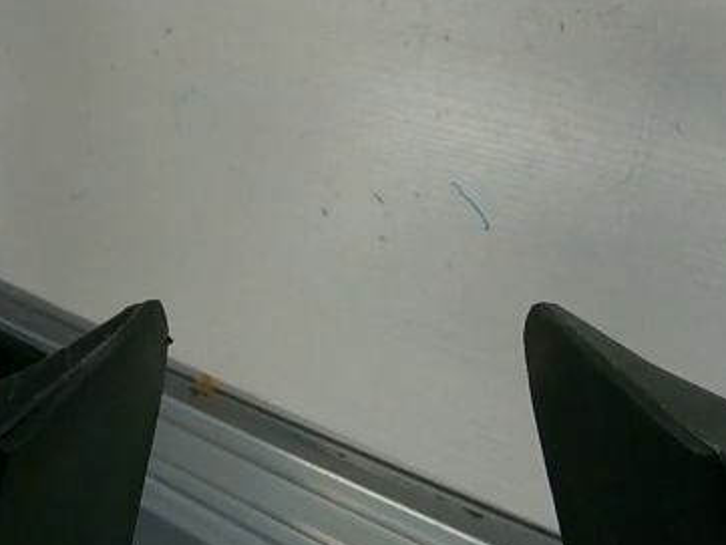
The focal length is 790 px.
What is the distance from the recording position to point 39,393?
3.77 inches

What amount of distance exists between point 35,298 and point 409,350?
29.3cm

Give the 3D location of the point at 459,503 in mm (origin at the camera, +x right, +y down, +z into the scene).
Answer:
(44, 106, 371)

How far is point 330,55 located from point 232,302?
5.83 inches

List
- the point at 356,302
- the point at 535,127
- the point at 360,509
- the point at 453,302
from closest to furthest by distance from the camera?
the point at 535,127
the point at 453,302
the point at 356,302
the point at 360,509

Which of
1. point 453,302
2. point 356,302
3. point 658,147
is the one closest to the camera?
point 658,147

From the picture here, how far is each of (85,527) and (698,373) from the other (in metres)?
0.241

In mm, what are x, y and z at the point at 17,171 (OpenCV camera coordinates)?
(-220, -64, 495)

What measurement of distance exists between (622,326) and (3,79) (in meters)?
0.389

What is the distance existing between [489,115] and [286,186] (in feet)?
0.364

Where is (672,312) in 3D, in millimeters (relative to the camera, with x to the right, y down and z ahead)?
(111, 14, 286)

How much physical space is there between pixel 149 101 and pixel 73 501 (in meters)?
0.336

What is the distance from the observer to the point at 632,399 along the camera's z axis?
0.096m

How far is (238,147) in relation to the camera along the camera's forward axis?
381mm

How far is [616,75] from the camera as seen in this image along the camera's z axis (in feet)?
0.886

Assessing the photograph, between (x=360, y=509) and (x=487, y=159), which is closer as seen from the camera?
(x=487, y=159)

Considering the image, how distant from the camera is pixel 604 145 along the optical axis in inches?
11.07

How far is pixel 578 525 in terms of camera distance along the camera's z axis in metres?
0.118

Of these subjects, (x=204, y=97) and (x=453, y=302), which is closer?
(x=453, y=302)

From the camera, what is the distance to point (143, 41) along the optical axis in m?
0.395

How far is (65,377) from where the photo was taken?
0.101 meters

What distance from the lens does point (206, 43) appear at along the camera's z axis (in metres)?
0.372

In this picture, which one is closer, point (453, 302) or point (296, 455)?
point (453, 302)
